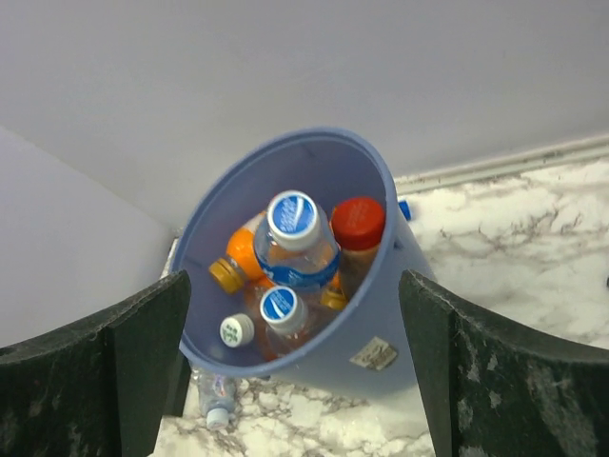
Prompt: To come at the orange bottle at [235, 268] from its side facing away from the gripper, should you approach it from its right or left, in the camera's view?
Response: left

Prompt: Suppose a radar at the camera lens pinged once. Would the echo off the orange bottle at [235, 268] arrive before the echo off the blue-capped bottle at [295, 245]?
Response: no

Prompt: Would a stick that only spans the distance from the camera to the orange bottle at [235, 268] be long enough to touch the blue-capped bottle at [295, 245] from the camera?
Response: yes

